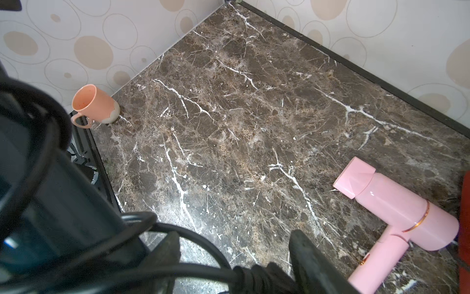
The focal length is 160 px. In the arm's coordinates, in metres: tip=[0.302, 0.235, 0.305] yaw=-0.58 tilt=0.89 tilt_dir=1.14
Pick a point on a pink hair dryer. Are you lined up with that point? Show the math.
Pink hair dryer: pixel (418, 222)
Spot straight below the gripper: (259, 227)
Gap right in the image ≈ 0.254 m
Gap up in the image ≈ 0.012 m
Image right, in the arm's axes = (cos(yaw), sin(yaw)) = (cos(-0.58), sin(-0.58)) = (0.836, -0.548)
Image up, in the arm's axes = (-sin(yaw), cos(yaw)) = (0.548, 0.836)
Move = gap right × image right + gap up × image up = 0.254 × (0.836, -0.548) + 0.012 × (0.548, 0.836) = (0.219, -0.129) m
New position = tip + move = (0.302, 0.235) + (0.219, -0.129) = (0.521, 0.106) m
Distance to move = √(0.219² + (-0.129)²) = 0.254 m
Lined up (within 0.02 m)? 0.254 ≥ 0.02, so no
